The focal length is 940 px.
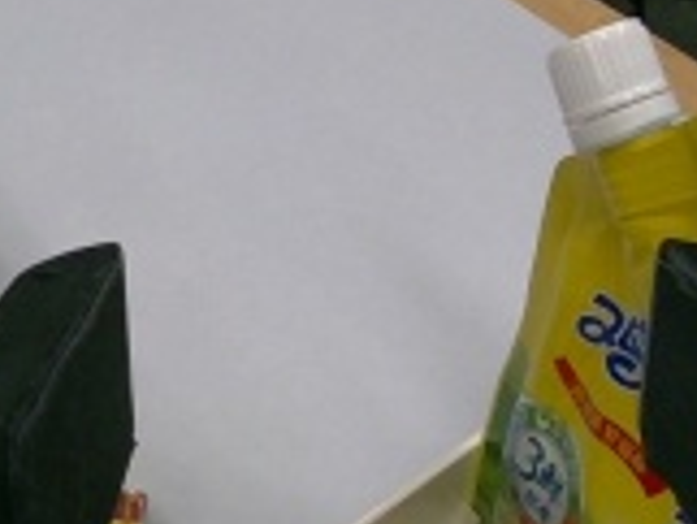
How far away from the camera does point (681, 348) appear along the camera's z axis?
9.3 centimetres

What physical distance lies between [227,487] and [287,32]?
0.274 metres

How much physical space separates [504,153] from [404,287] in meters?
0.105

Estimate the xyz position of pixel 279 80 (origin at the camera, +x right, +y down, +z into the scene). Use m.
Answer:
(-0.036, -0.095, 0.487)

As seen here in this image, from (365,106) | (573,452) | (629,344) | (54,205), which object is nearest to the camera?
(629,344)

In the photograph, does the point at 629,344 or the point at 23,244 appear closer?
the point at 629,344

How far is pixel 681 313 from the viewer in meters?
0.093

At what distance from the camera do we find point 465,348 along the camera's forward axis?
386 mm

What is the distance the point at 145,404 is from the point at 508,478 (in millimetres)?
147

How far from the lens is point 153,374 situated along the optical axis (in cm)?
36.0

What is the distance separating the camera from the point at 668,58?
56.7 cm

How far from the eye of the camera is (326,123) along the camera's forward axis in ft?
1.539

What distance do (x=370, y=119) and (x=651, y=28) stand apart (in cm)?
149.3

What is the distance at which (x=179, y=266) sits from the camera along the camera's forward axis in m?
0.397

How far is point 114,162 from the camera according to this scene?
433mm

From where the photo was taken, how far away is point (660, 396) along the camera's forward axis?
0.321ft

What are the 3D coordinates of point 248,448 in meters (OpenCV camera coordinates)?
(-0.037, 0.068, 0.344)

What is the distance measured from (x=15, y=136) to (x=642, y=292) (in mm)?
331

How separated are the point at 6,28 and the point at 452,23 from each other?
246mm

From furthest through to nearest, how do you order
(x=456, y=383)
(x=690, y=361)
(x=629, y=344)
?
1. (x=456, y=383)
2. (x=629, y=344)
3. (x=690, y=361)

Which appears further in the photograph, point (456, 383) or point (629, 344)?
point (456, 383)

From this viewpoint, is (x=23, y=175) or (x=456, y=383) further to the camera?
(x=23, y=175)

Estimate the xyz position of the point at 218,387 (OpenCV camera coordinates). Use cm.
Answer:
(-5.0, 4.8, 36.1)
